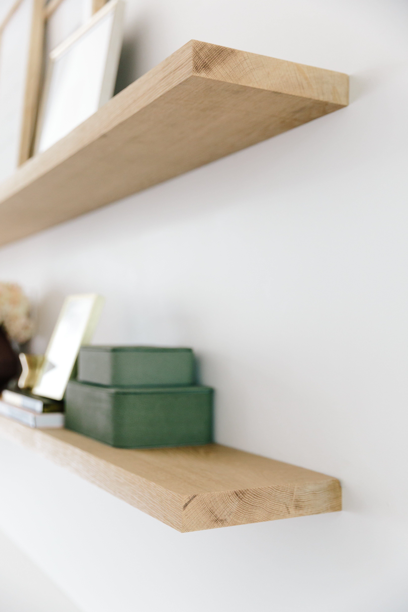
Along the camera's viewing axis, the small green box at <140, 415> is 1.26 m out.
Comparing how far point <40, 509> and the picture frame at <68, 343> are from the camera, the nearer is the picture frame at <68, 343>.
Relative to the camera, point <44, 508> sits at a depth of 1.89 m.
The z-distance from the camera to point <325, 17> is 1.16 m.
